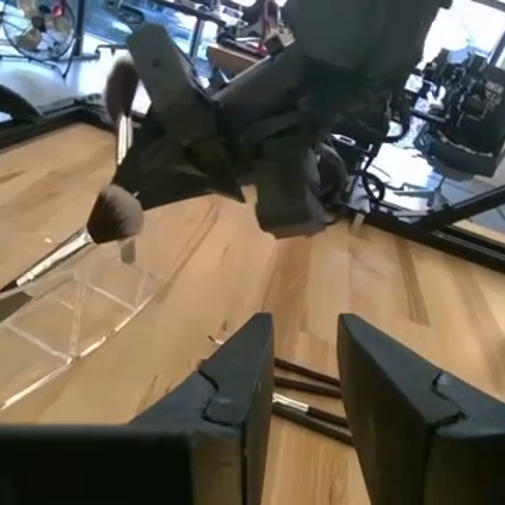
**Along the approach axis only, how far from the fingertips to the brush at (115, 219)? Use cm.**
~14.4 cm.

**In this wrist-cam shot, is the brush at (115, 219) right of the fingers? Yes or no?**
No.

